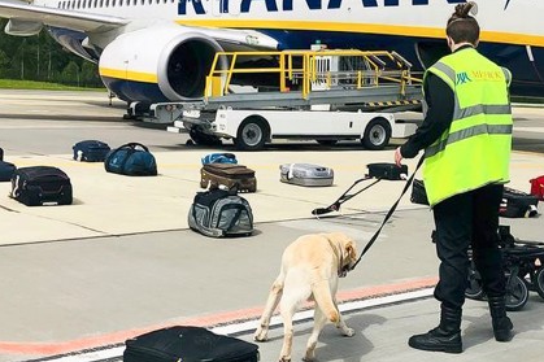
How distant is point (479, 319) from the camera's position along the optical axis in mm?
5780

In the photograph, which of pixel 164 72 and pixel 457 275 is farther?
pixel 164 72

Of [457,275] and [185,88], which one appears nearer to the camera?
[457,275]

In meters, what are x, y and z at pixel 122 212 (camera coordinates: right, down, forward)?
(-1.52, 0.32, 9.53)

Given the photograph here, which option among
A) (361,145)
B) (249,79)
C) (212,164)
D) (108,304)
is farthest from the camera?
(249,79)

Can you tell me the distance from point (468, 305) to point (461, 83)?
1.83 m

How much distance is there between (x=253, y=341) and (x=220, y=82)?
13.7 m

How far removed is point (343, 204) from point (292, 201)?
596 mm

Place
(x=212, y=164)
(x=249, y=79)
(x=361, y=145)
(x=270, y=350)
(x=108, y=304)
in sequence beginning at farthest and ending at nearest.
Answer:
1. (x=249, y=79)
2. (x=361, y=145)
3. (x=212, y=164)
4. (x=108, y=304)
5. (x=270, y=350)

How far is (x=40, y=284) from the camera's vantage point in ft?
20.8

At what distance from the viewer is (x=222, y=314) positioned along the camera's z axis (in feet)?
18.6

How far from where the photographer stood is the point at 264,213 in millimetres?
9645

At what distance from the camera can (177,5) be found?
23.9 meters

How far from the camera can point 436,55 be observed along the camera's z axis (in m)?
17.7

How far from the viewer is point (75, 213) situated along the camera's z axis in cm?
936

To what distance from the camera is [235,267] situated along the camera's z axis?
7.03 m

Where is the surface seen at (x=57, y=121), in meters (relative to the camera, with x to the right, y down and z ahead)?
(-5.37, -1.50, 23.68)

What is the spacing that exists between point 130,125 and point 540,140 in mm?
10376

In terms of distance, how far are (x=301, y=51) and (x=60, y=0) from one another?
1386cm

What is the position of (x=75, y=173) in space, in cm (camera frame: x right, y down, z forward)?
(-262, -10, 1257)

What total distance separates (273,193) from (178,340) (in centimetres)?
672

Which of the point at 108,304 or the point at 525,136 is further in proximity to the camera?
the point at 525,136

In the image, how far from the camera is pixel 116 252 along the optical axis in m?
7.49
